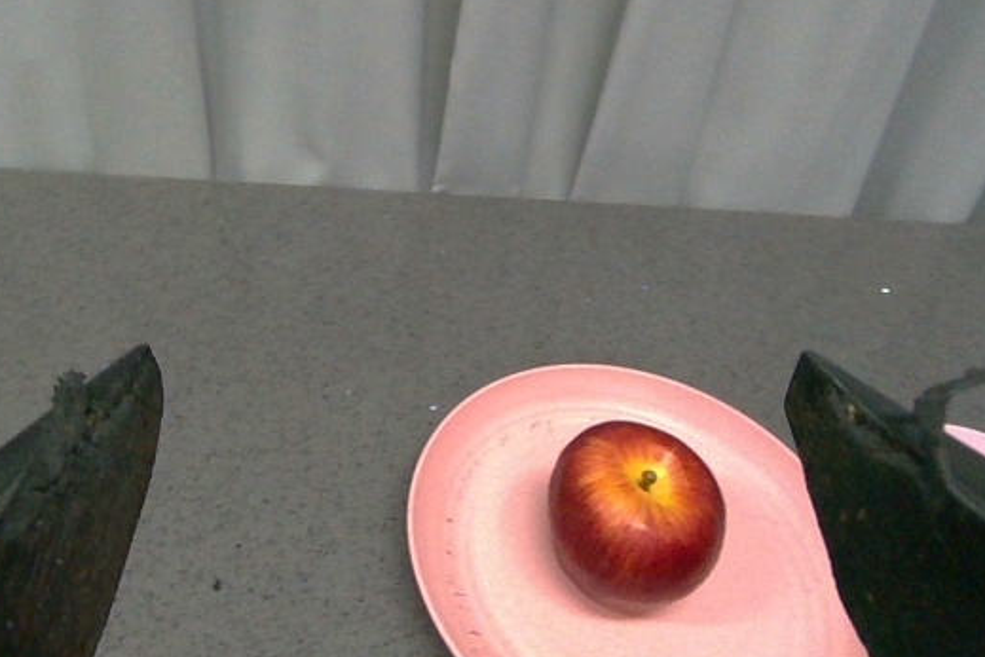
> After a vertical cut through the gripper's center, which piece, left or right, should I keep to hold on to the apple?
right
> To extend this photo's scene beyond the gripper, continuing away from the apple, should I add canvas on the left or right edge?
left
